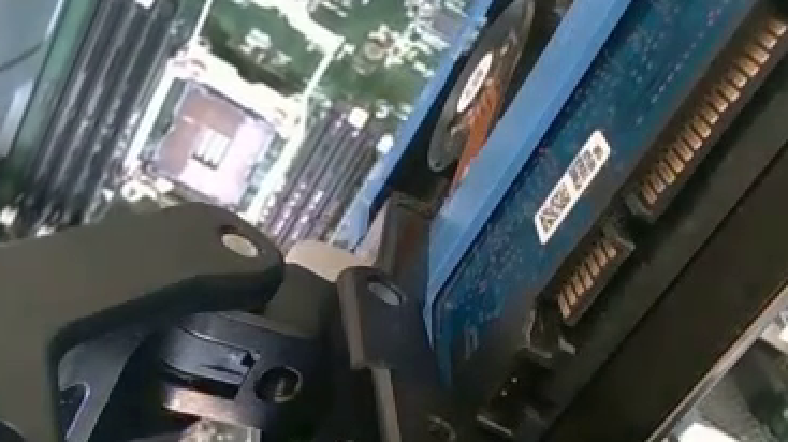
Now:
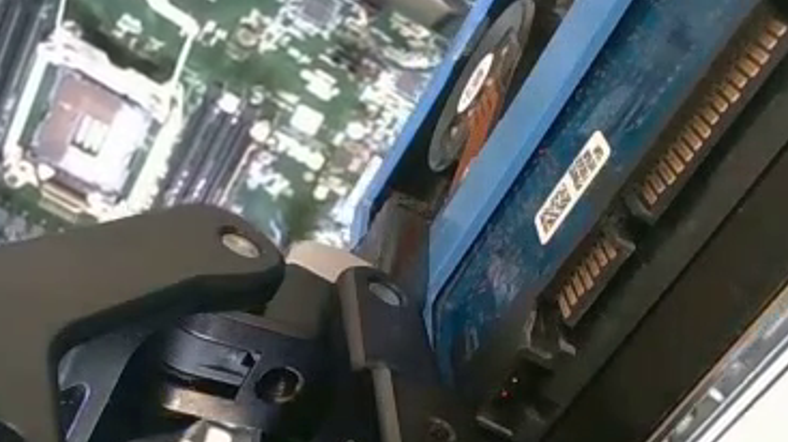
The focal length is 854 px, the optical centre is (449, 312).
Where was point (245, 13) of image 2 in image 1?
[374, 28]
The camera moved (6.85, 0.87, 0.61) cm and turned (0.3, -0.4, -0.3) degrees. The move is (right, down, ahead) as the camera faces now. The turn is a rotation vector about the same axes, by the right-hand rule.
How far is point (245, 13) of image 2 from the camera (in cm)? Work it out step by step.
Match in image 1: (374, 28)
Lens distortion: small
Corrected for the turn = (374, 28) rotated by (-0.3, 0.4, 0.3) degrees = (382, 33)
Parallax in x = 382 - 245 = 137 px
Pixels from centre = 382 - 449 = -67 px
Depth = (focal length * move right - pixels from centre * move ahead) / parallax = (854 * 6.85 - (-67) * 0.61) / 137 = (5849.9 - (-40.87)) / 137 = 5890.77 / 137 = 43.0 cm
